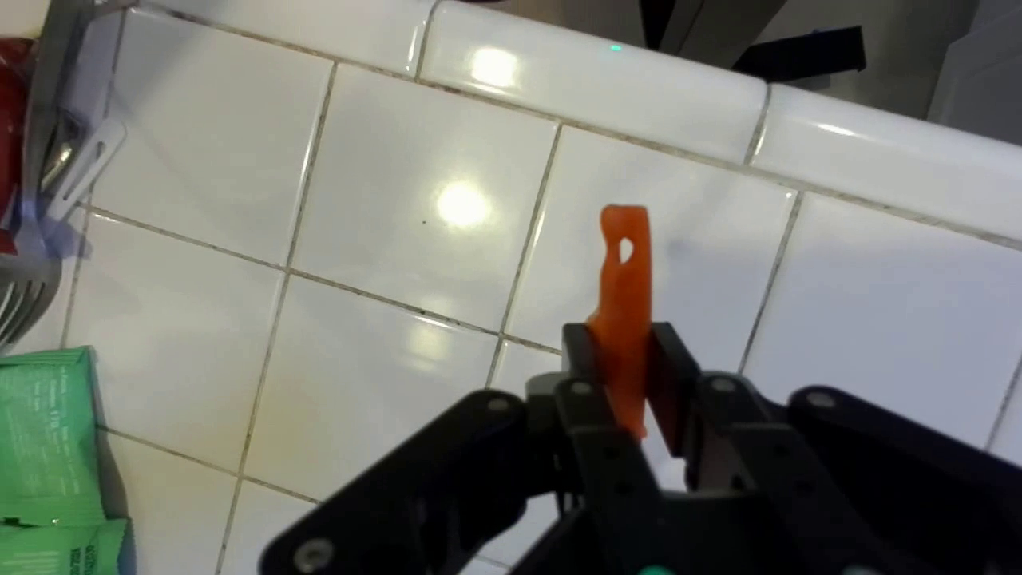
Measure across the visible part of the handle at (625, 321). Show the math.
Physical span ≈ 1.7 cm
Edge pixels: (588, 320), (651, 323)
Span in the image = √((651 - 588)² + (323 - 320)²) = 63 px
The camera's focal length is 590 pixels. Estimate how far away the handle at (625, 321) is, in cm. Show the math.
Distance from the camera = focal length · physical span / span in the image = 590 · 1.7 / 63 = 15.9 cm
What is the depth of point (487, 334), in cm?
28.2
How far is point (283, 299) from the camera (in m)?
0.294
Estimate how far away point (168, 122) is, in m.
0.294
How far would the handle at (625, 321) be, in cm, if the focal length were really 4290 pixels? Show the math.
Distance from the camera = focal length · physical span / span in the image = 4290 · 1.7 / 63 = 115.8 cm
